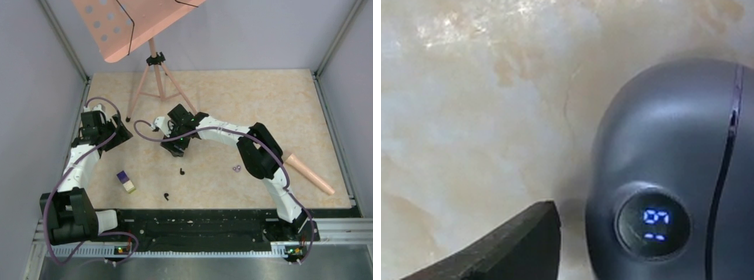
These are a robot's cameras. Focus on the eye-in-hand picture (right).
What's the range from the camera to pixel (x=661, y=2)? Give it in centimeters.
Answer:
Around 13.7 cm.
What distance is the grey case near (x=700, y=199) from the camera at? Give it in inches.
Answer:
Around 4.7 in.
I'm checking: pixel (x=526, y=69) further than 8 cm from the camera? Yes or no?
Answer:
Yes.
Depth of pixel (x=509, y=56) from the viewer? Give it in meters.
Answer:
Around 0.150 m.
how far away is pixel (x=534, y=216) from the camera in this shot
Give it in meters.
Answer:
Around 0.137 m.
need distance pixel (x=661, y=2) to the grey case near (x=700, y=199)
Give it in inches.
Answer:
Around 1.8 in.
